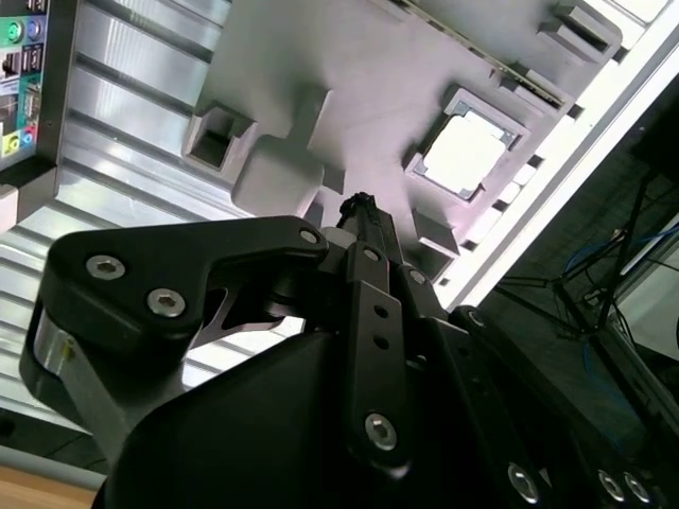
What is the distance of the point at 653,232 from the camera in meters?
1.227

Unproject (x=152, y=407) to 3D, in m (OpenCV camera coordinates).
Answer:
(-0.030, 0.026, 0.068)

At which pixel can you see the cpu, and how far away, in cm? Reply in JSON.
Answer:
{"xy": [464, 154], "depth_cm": 27.6}

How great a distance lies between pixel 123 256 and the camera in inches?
3.13

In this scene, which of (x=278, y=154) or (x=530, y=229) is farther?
(x=530, y=229)

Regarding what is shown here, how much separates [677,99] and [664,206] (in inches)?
11.78

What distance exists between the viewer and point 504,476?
6.6 centimetres

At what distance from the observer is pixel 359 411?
0.219ft

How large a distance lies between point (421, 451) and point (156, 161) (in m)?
0.298

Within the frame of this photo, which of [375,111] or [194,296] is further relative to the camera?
[375,111]

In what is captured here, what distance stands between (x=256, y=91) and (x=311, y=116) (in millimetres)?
86

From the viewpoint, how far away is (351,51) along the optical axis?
10.27 inches

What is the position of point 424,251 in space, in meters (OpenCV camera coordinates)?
(0.068, 0.001, 0.330)

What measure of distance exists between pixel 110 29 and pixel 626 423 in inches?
84.34

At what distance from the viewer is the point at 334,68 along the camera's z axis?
0.266 m

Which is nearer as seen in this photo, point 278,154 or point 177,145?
point 278,154

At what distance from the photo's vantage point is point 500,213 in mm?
323

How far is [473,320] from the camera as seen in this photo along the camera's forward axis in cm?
11.9
